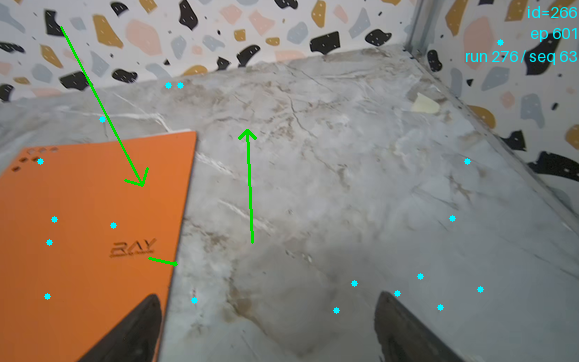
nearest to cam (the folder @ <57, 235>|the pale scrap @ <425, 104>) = the folder
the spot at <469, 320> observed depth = 175 millimeters
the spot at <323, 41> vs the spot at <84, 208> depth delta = 193 millimeters
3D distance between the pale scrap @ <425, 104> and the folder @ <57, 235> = 446 millimeters
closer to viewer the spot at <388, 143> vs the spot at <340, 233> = the spot at <340, 233>
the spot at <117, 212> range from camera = 237 millimeters
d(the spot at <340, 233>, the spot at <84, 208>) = 272 millimeters
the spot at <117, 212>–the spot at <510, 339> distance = 338 millimeters
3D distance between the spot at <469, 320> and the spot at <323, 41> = 424 millimeters
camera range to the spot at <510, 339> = 169 millimeters
